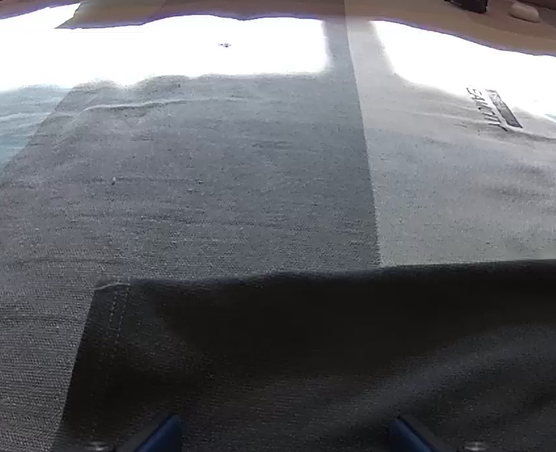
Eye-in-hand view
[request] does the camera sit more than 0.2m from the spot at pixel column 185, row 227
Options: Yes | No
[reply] Yes
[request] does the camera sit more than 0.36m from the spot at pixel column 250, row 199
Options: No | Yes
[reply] No
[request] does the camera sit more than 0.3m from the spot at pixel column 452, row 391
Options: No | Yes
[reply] No
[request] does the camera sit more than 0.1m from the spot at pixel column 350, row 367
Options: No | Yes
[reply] Yes
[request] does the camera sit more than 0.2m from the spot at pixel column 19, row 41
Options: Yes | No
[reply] Yes
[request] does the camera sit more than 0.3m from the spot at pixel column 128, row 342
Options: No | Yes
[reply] No
